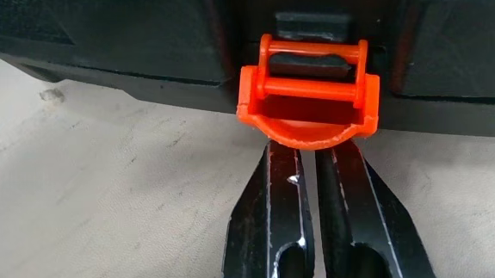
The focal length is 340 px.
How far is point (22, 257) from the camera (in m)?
0.103
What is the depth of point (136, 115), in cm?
11.9
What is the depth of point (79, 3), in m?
0.062
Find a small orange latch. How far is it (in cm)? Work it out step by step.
Position in the image: (308, 95)
Endpoints: (238, 88), (380, 97)
Span in the image = √((380 - 238)² + (97 - 88)²) = 142 px
Physical span ≈ 2.8 cm
Distance from the camera = focal length · physical span / span in the image = 340 · 2.8 / 142 = 6.7 cm
